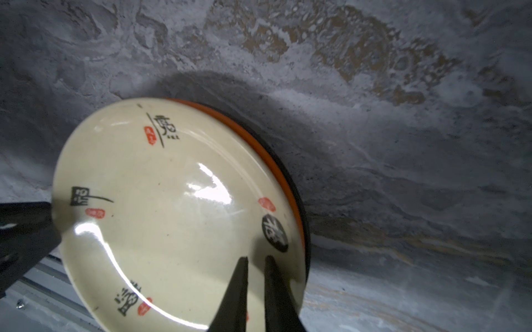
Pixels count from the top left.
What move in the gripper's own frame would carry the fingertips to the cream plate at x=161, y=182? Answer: Left: 5.8 cm, up: 2.3 cm, forward: 3.8 cm.
